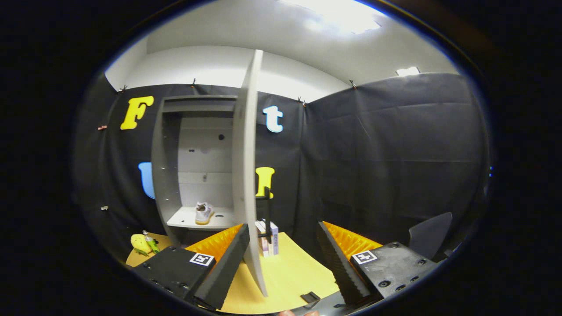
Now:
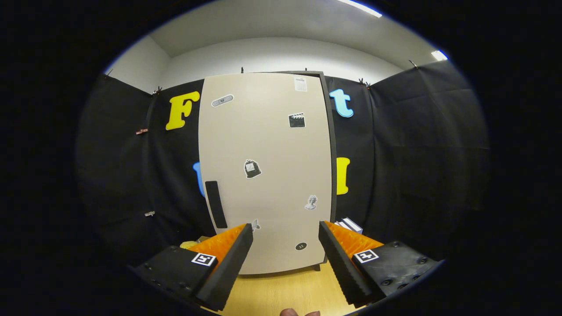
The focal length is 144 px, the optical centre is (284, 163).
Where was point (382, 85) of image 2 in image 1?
[317, 104]
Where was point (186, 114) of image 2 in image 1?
[139, 116]
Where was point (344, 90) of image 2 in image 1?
[278, 107]
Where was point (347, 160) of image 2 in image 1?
[271, 170]
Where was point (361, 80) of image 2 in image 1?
[299, 98]
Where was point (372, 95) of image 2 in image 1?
[305, 112]
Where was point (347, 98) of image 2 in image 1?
[280, 115]
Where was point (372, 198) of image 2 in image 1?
[297, 205]
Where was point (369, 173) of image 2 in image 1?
[293, 182]
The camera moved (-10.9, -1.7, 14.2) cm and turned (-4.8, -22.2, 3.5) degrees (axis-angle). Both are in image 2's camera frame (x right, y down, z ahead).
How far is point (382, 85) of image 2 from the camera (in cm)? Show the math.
Same point in image 1: (317, 104)
Lens distortion: too large to triangulate
Estimated depth ≈ 75.1 cm
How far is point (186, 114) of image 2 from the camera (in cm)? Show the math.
Same point in image 1: (139, 116)
Lens distortion: too large to triangulate
Estimated depth ≈ 72.6 cm
